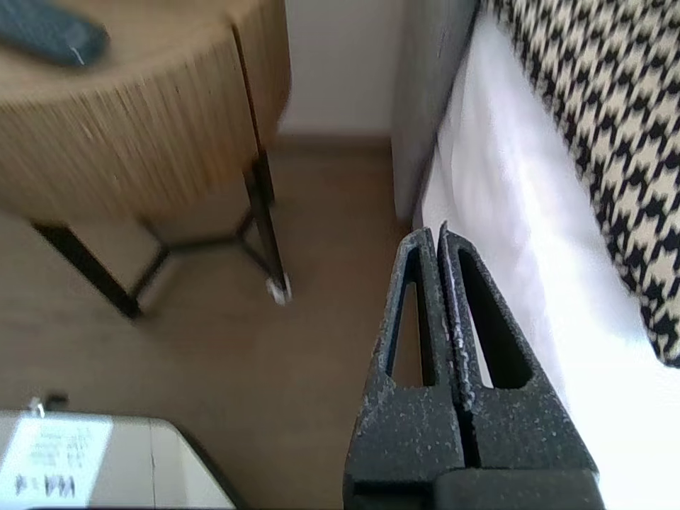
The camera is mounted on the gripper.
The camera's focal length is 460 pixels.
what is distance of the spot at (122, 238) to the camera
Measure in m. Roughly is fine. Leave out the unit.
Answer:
0.97
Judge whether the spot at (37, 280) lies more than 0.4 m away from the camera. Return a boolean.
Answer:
true
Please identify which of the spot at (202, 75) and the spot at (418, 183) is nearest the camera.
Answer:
spot at (202, 75)
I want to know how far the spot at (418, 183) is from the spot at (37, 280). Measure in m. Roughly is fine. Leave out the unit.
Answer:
0.75
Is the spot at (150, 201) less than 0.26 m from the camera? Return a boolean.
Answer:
false
